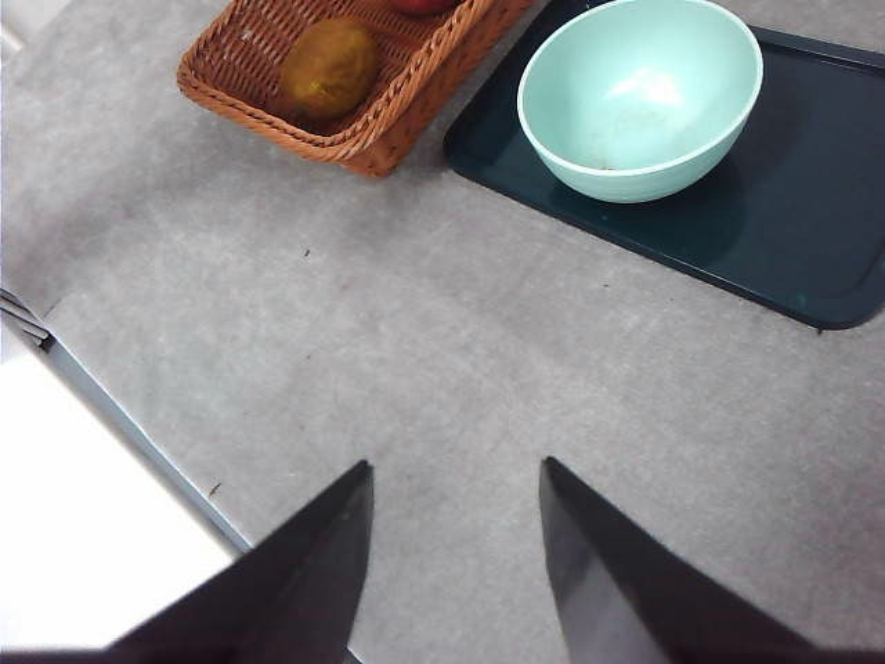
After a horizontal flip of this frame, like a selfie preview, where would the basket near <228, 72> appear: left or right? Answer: right
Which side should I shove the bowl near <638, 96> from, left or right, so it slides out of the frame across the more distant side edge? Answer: right
